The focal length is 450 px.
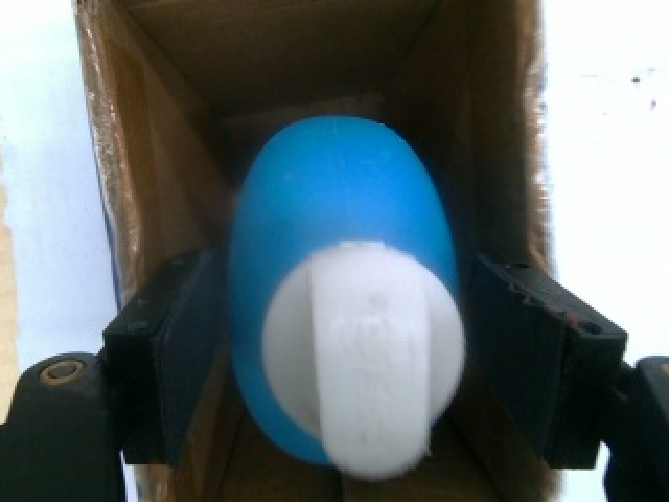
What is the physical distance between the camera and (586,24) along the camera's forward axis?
268mm

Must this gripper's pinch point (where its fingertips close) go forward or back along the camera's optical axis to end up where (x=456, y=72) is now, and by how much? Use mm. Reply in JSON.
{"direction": "forward", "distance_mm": 24}

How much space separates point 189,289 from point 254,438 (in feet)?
0.376

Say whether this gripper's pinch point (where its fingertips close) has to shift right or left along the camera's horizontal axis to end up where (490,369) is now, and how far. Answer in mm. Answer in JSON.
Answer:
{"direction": "right", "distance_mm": 29}

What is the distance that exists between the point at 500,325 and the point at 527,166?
38 mm

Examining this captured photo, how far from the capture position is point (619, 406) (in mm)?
69

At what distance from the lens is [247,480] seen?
0.153 m

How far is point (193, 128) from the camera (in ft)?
0.550

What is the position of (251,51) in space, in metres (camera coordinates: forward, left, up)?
(0.152, 0.028, 0.068)

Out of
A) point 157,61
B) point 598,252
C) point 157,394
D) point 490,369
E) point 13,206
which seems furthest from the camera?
point 598,252

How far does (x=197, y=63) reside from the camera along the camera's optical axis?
0.500ft

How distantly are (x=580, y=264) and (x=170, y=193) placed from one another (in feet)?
0.795

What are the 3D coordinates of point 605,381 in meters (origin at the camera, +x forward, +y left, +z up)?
(0.070, -0.040, -0.019)

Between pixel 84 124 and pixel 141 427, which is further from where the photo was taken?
pixel 84 124

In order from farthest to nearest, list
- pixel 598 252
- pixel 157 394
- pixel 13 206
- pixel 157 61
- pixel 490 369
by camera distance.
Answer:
pixel 598 252 > pixel 13 206 > pixel 157 61 > pixel 490 369 > pixel 157 394

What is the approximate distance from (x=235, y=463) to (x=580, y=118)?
10.17 inches

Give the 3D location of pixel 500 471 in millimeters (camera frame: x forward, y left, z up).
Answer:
(128, -45, -61)

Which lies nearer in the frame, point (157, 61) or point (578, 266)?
point (157, 61)

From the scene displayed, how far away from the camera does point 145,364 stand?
0.214 ft

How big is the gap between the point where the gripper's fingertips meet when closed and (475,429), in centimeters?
7.0

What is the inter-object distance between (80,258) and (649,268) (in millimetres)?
333

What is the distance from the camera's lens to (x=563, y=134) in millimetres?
271

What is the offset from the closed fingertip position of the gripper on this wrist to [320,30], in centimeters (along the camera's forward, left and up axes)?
(3.4, 0.5, 7.8)

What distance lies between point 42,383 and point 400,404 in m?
0.049

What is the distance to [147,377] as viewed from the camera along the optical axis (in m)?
0.066

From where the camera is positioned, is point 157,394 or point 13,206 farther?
point 13,206

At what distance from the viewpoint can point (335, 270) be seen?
0.060 m
